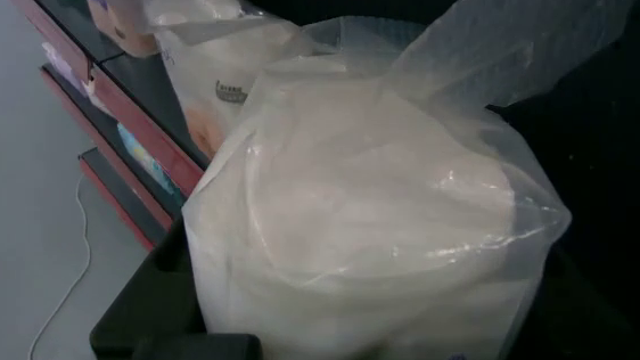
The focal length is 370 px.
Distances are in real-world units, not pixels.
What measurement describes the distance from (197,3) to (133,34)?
28.5 centimetres

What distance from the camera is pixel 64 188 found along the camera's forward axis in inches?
58.11

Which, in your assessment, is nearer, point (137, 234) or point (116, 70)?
point (116, 70)

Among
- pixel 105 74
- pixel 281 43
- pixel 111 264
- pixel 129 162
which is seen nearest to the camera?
pixel 281 43

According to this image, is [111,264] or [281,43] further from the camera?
[111,264]

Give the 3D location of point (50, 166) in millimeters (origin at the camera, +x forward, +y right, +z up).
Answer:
(1527, -1128, 55)

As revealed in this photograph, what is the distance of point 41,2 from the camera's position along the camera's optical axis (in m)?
0.65

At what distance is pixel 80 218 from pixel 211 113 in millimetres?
1379

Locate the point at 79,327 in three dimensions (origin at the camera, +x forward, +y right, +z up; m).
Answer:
(1.185, -0.777, -0.476)

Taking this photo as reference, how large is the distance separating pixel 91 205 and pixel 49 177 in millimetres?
246

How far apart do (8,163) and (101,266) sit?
0.65 m

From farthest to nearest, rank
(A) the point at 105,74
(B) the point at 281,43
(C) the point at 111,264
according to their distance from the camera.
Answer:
1. (C) the point at 111,264
2. (A) the point at 105,74
3. (B) the point at 281,43

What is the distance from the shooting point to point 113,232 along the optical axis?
1.36m

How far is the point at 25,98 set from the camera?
1663 millimetres

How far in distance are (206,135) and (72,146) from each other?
160.7 cm

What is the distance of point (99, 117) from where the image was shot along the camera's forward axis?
1.05 meters

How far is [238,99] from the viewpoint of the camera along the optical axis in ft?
0.93

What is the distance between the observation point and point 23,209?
1.38 meters

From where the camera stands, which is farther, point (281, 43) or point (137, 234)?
point (137, 234)

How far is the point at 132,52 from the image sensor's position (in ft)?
1.81

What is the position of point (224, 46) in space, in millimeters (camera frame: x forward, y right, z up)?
(264, -68, 96)

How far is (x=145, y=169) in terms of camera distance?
92.2 centimetres

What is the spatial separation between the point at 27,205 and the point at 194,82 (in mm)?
1479
